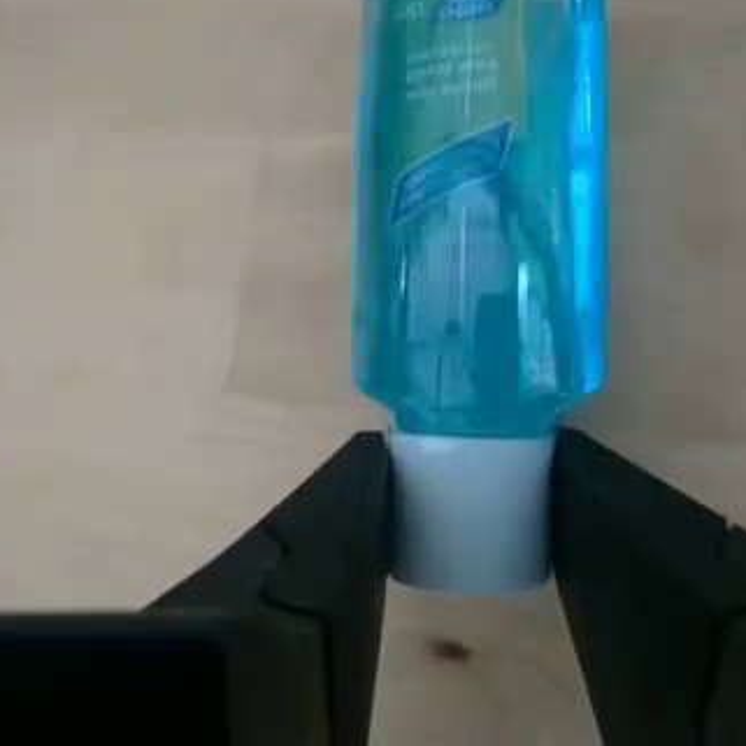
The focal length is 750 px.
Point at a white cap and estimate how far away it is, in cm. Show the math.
Position in the image: (468, 479)
Edges: (467, 593), (470, 438)
Apparent size = √((470 - 467)² + (593 - 438)²) = 155 px
Actual size ≈ 1.9 cm
Depth = focal length × actual size / apparent size = 750 × 1.9 / 155 = 9.2 cm
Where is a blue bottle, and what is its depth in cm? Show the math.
Position in the image: (477, 245)
Edges: (354, 252), (605, 252)
Apparent size = 605 - 354 = 251 px
Actual size ≈ 3.2 cm
Depth = focal length × actual size / apparent size = 750 × 3.2 / 251 = 9.6 cm
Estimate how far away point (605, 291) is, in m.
0.095
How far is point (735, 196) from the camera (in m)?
0.112
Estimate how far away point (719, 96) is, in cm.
11.5
